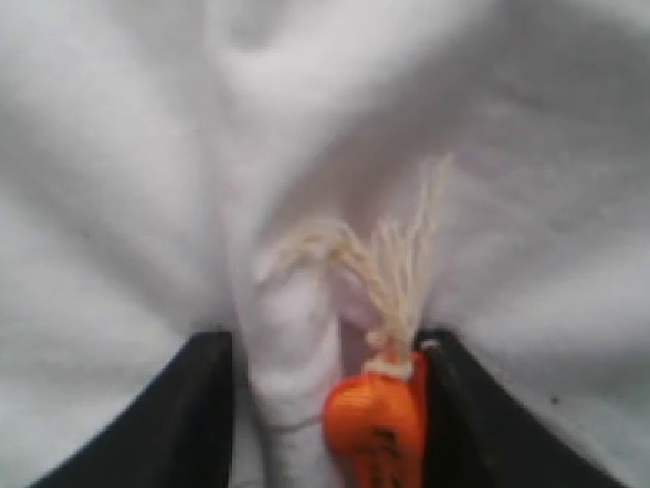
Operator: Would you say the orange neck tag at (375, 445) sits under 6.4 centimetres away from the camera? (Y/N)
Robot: N
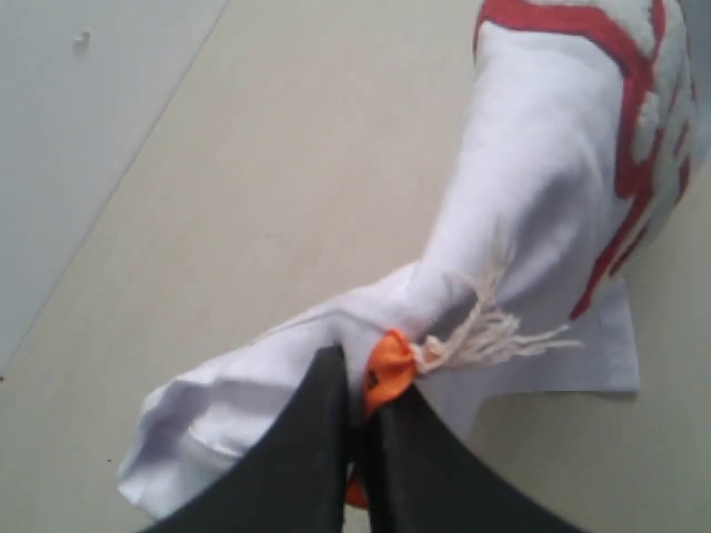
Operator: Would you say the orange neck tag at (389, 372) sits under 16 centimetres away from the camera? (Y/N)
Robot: Y
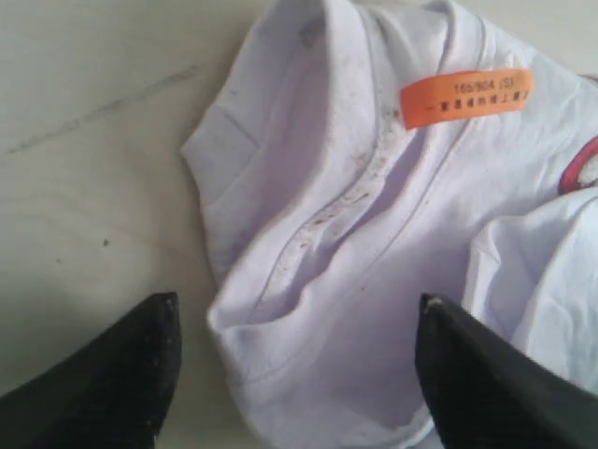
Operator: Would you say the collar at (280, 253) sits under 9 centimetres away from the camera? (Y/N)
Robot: N
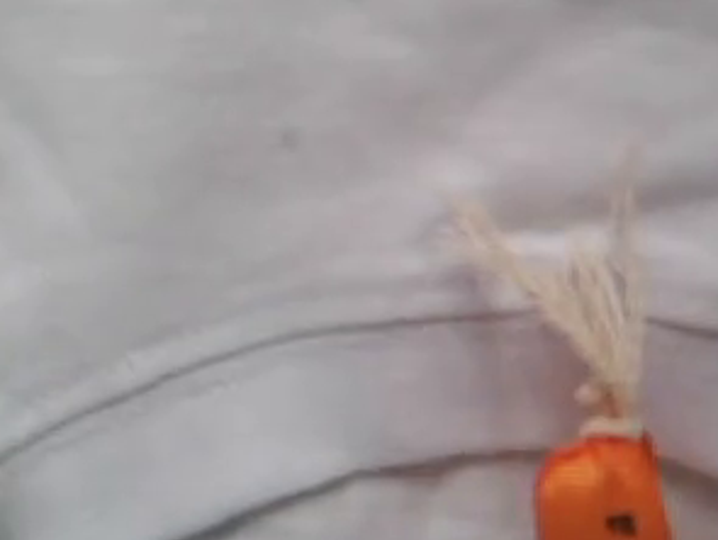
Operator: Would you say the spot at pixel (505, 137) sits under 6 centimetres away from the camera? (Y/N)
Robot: N
